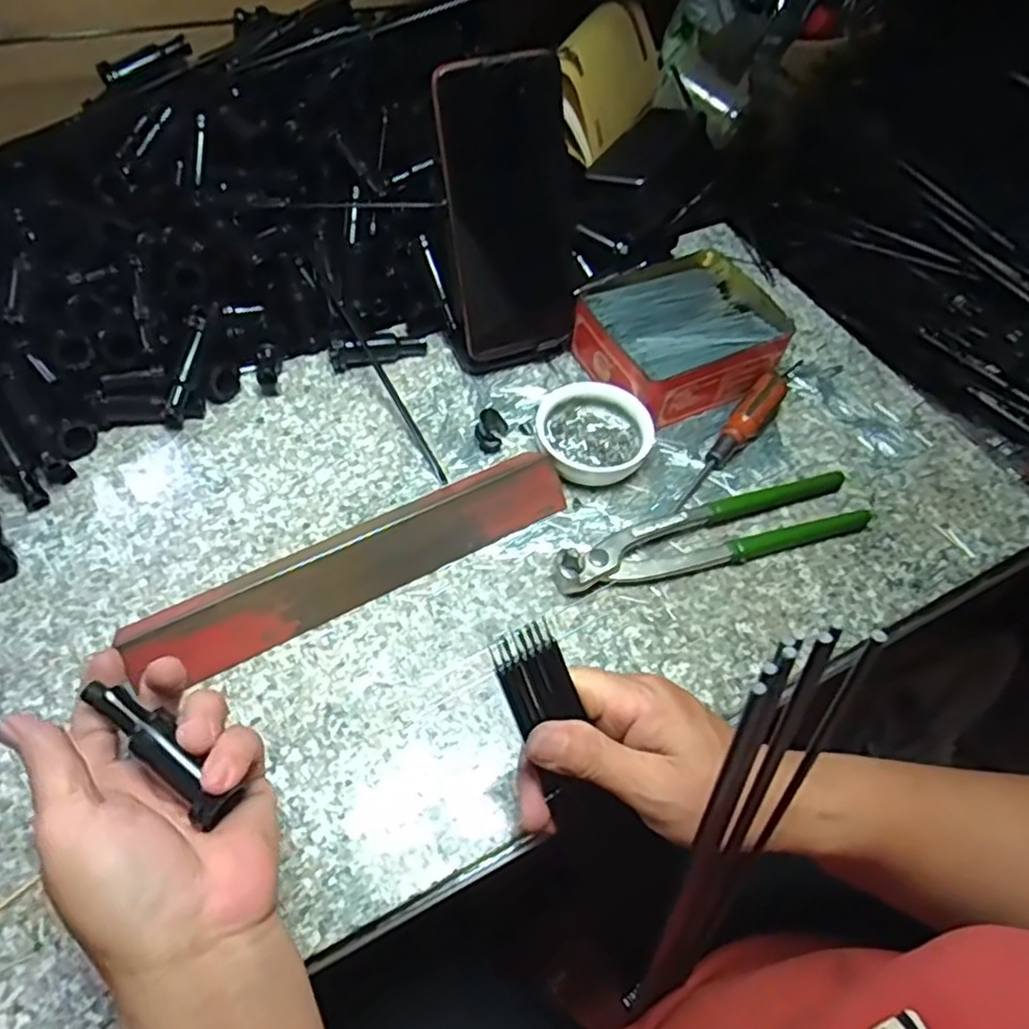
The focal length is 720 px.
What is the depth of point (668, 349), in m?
0.476
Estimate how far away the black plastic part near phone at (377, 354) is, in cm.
50.2
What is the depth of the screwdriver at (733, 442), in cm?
46.5
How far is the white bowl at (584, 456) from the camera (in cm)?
46.0
